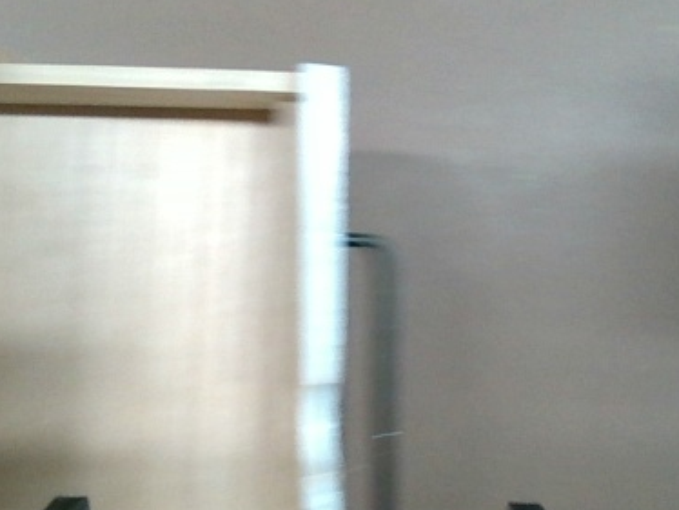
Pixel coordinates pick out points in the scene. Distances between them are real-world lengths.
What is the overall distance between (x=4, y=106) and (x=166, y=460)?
0.596 ft

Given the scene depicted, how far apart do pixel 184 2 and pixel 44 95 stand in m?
0.187

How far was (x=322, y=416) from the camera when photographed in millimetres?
298

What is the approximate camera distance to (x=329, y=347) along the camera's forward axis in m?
0.299

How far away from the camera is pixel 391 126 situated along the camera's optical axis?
491 mm

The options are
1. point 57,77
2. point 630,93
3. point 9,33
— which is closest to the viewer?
point 57,77

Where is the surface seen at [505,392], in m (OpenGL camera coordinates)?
(0.119, -0.099, -0.500)

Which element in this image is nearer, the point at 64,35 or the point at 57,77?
the point at 57,77

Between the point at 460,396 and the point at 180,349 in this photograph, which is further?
the point at 460,396

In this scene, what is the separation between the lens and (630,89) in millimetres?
507

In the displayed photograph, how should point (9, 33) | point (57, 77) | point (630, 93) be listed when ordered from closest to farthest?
point (57, 77) < point (9, 33) < point (630, 93)

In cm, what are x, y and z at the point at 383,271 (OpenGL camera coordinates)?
(3.1, -1.2, -49.1)

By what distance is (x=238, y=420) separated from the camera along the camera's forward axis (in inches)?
13.27

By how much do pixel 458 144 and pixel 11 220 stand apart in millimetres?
296

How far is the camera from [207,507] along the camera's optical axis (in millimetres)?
337

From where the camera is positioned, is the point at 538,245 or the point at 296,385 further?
the point at 538,245

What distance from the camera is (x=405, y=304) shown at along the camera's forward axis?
49.3cm

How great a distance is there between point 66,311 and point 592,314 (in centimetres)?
35.8

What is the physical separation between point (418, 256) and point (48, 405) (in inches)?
10.32

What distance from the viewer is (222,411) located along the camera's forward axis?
13.26 inches

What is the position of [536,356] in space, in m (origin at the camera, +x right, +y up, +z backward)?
(0.142, -0.073, -0.502)

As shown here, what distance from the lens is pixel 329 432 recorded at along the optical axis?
0.301 metres

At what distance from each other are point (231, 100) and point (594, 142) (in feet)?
0.958
